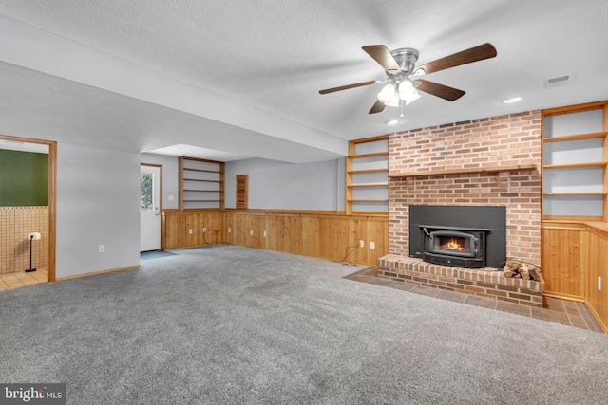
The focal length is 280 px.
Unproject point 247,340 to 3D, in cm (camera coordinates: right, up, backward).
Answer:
(-48, -116, -237)

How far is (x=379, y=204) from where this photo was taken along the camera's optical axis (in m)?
5.16

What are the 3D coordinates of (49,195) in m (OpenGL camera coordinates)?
(-3.76, 0.10, -4.16)

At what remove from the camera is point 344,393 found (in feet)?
5.64

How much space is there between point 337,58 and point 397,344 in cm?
240

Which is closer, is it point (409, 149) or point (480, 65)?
point (480, 65)

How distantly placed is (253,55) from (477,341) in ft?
9.84

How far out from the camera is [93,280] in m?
4.19

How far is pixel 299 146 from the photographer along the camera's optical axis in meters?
4.43

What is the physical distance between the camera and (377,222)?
5070 mm

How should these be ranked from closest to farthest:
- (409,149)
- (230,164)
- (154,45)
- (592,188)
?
1. (154,45)
2. (592,188)
3. (409,149)
4. (230,164)

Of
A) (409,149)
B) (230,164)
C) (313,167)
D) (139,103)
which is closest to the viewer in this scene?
(139,103)

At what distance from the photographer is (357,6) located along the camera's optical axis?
1703 millimetres

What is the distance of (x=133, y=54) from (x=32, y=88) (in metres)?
0.84

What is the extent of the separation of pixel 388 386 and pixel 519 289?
98.7 inches

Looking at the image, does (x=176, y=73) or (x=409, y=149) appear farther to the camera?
(x=409, y=149)

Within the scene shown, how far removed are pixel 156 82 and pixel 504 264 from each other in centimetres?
458

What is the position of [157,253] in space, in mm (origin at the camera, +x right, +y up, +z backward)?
(-3370, -1178, -6461)

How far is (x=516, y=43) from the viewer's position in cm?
207

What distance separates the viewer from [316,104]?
3348 mm

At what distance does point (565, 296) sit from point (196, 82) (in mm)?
4903

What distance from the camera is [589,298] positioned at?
3160mm
